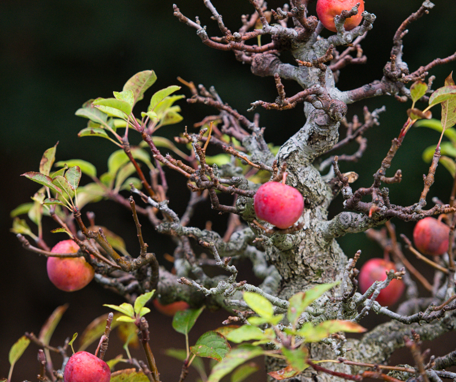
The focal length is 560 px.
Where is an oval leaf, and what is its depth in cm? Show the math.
Location: (246, 334)
Opposite edges: (226, 336), (263, 332)
Span in pixels = √((263 - 226)² + (336 - 332)²) = 37 px
Actual span ≈ 2.7 cm
Distance = focal length × actual span / span in pixels = 560 × 2.7 / 37 = 40.9 cm
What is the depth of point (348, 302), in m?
0.472
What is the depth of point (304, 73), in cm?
54.6
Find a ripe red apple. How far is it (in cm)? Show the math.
Location: (69, 268)
Opposite edges: (56, 244), (79, 289)
Span in pixels = √((79 - 56)² + (289 - 244)²) = 51 px
Actual span ≈ 5.4 cm
Distance = focal length × actual span / span in pixels = 560 × 5.4 / 51 = 59.3 cm
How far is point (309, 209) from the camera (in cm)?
56.3
